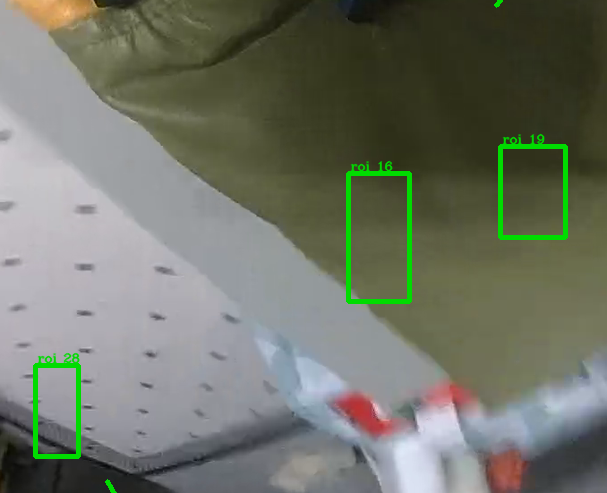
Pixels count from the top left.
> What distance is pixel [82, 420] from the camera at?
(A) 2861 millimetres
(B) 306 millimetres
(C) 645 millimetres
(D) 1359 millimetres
(D)
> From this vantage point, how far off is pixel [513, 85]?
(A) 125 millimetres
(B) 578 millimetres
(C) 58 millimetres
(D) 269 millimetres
(A)
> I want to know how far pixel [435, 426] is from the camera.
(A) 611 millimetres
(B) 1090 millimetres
(A)
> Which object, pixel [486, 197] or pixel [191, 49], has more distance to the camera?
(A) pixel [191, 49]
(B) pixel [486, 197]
(B)
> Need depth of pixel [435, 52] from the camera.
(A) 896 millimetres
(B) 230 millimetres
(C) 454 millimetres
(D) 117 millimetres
(D)
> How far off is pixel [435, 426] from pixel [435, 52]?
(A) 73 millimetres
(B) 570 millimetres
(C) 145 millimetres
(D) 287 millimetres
(B)
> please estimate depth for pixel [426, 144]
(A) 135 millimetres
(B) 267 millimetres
(A)
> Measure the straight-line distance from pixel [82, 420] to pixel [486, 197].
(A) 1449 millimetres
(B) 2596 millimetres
(A)
